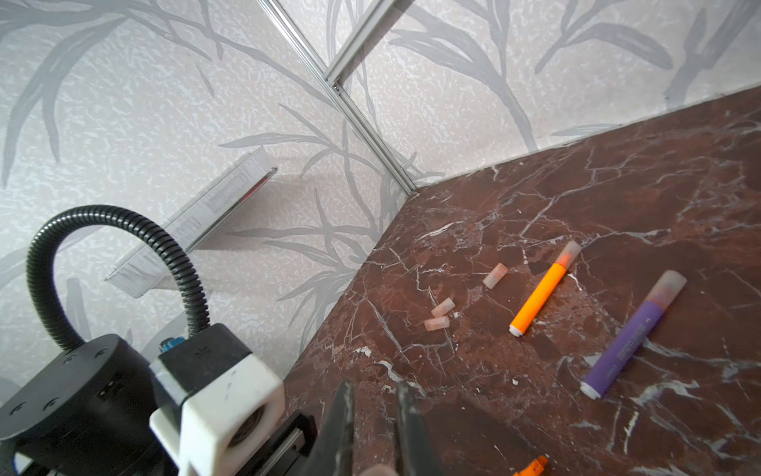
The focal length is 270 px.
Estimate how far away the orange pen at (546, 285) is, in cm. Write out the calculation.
Actual span ≈ 13.5 cm
Edge pixels: (513, 334), (576, 242)
Apparent span = sqrt((576 - 513)^2 + (334 - 242)^2) = 112 px
Depth = focal length * actual span / apparent span = 270 * 13.5 / 112 = 32.5 cm
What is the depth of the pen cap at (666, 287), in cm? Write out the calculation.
Actual span ≈ 3.4 cm
Edge pixels: (655, 303), (678, 272)
Apparent span = sqrt((678 - 655)^2 + (303 - 272)^2) = 39 px
Depth = focal length * actual span / apparent span = 270 * 3.4 / 39 = 23.5 cm
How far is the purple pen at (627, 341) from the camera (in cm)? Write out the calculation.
Actual span ≈ 13.5 cm
Edge pixels: (587, 395), (679, 273)
Apparent span = sqrt((679 - 587)^2 + (395 - 273)^2) = 153 px
Depth = focal length * actual span / apparent span = 270 * 13.5 / 153 = 23.8 cm
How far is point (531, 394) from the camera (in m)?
0.271
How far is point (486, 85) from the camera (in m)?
0.540
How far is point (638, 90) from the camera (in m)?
0.414
